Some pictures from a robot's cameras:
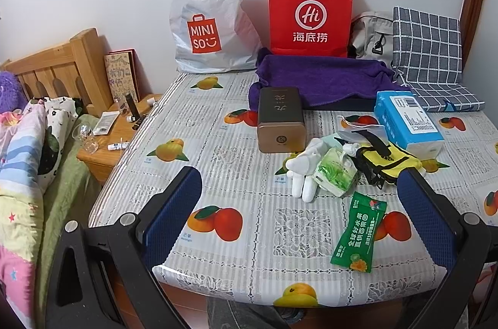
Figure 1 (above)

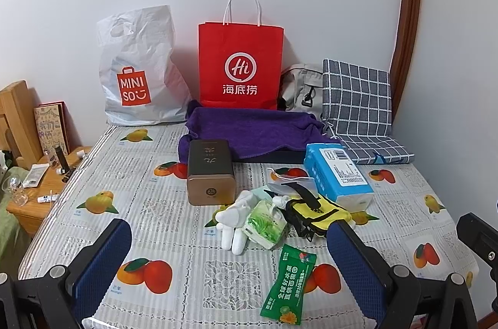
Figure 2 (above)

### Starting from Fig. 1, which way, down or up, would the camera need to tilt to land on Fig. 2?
up

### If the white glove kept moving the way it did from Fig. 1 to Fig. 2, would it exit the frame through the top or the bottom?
the bottom

